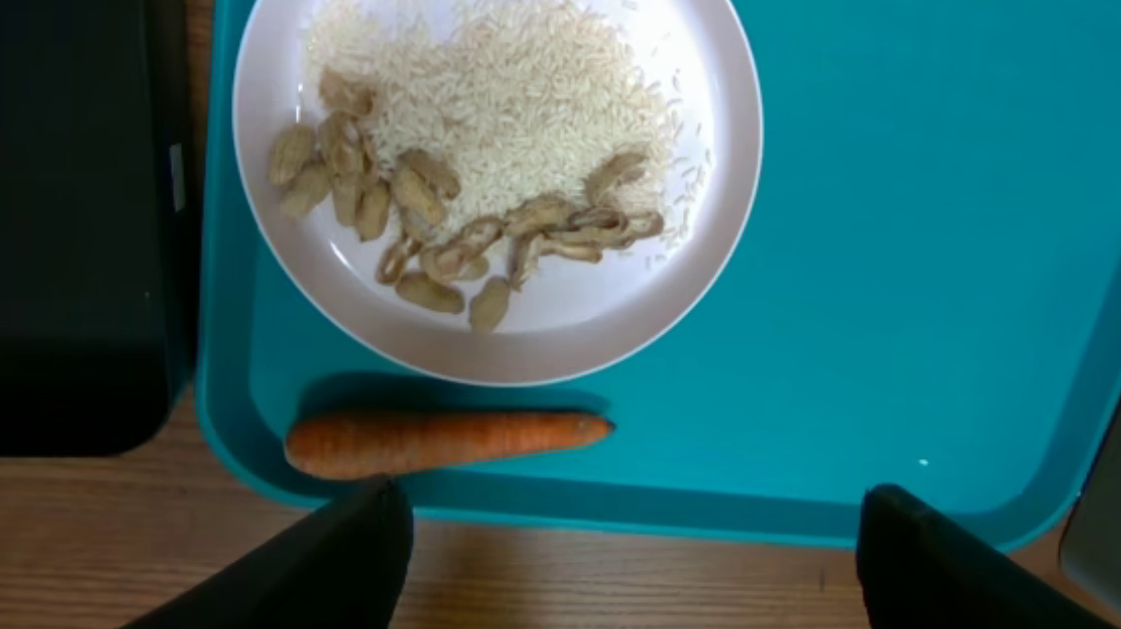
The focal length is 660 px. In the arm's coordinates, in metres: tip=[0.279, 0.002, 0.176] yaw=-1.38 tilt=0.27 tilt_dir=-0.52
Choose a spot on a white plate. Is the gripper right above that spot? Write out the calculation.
White plate: at (591, 313)
Spot straight below the gripper: (558, 257)
Error right in the image ≈ 0.013 m
Error up in the image ≈ -0.026 m
Image right, in the arm's axes = (cos(yaw), sin(yaw)) = (cos(-1.38), sin(-1.38)) = (0.190, -0.982)
Image up, in the arm's axes = (-sin(yaw), cos(yaw)) = (0.982, 0.190)
Move = error right * image right + error up * image up = 0.013 * (0.190, -0.982) + (-0.026) * (0.982, 0.190) = (-0.023, -0.018) m
Target = tip + move = (0.279, 0.002) + (-0.023, -0.018) = (0.256, -0.016) m
Distance to move = sqrt((-0.023)^2 + (-0.018)^2) = 0.029 m
Lined up (within 0.02 m)? 0.029 >= 0.02, so no
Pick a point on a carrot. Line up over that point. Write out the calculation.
Carrot: at (345, 446)
Spot straight below the gripper: (558, 257)
Error right in the image ≈ -0.085 m
Error up in the image ≈ -0.070 m
Image right, in the arm's axes = (cos(yaw), sin(yaw)) = (cos(-1.38), sin(-1.38)) = (0.190, -0.982)
Image up, in the arm's axes = (-sin(yaw), cos(yaw)) = (0.982, 0.190)
Move = error right * image right + error up * image up = -0.085 * (0.190, -0.982) + (-0.070) * (0.982, 0.190) = (-0.085, 0.070) m
Target = tip + move = (0.279, 0.002) + (-0.085, 0.070) = (0.194, 0.072) m
Distance to move = sqrt((-0.085)^2 + 0.070^2) = 0.110 m
Already lined up (within 0.02 m)? 0.110 >= 0.02, so no
